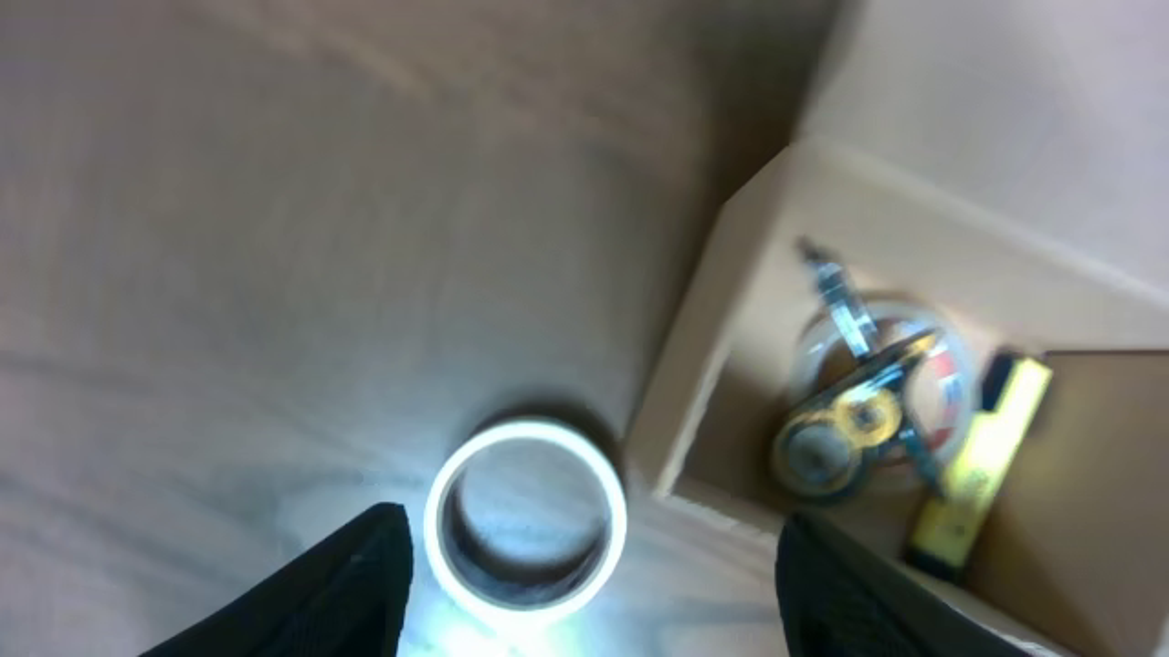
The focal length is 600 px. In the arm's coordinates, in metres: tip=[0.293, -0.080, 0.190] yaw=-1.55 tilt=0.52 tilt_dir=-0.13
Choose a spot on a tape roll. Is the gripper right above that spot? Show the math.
Tape roll: pixel (526, 535)
Going straight down, the gripper lands at: (554, 424)
Gap right in the picture ≈ -0.012 m
Gap up in the picture ≈ -0.058 m
Picture right, in the arm's axes = (cos(yaw), sin(yaw)) = (cos(-1.55), sin(-1.55)) = (0.021, -1.000)
Picture up, in the arm's axes = (-sin(yaw), cos(yaw)) = (1.000, 0.021)
Move = gap right × picture right + gap up × picture up = -0.012 × (0.021, -1.000) + (-0.058) × (1.000, 0.021) = (-0.058, 0.011) m
New position = tip + move = (0.293, -0.080) + (-0.058, 0.011) = (0.235, -0.069) m
Length of the move = √((-0.058)² + 0.011²) = 0.059 m
Lined up (within 0.02 m)? 0.059 ≥ 0.02, so no
